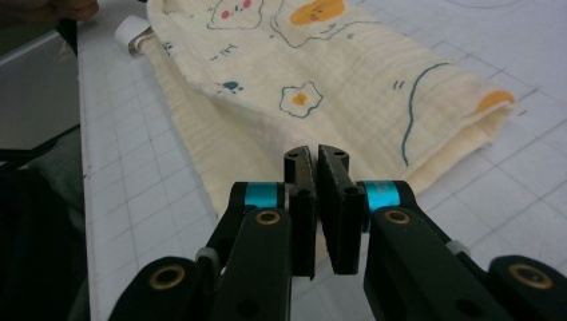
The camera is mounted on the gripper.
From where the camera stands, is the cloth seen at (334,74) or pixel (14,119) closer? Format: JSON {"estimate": "cloth seen at (334,74)"}
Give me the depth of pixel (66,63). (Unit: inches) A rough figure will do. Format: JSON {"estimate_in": 73}
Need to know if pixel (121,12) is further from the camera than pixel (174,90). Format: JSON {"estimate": true}
